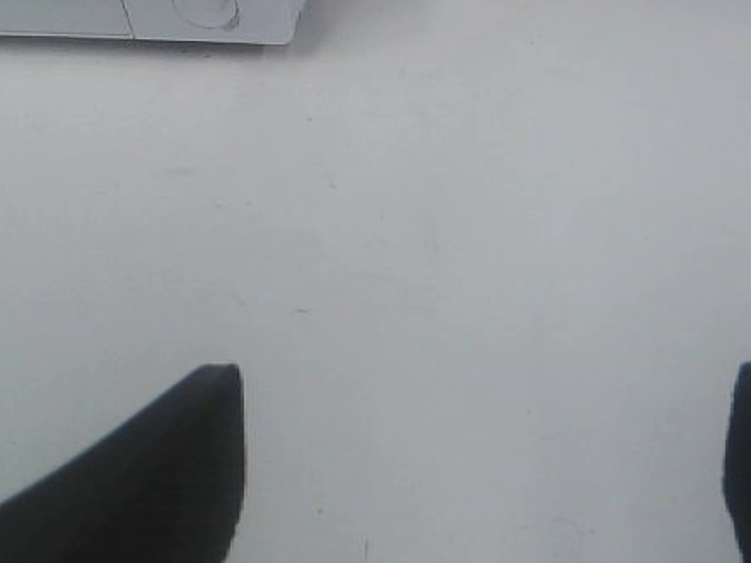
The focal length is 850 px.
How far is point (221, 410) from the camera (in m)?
0.11
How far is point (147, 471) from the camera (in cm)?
8.8
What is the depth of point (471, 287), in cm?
42.7
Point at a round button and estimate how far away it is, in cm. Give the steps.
Location: (203, 2)
Edge pixels: (173, 2), (236, 2)
Apparent span = 236 - 173 = 63 px
Real span: about 3.5 cm
Depth = focal length * real span / apparent span = 850 * 3.5 / 63 = 47.2 cm
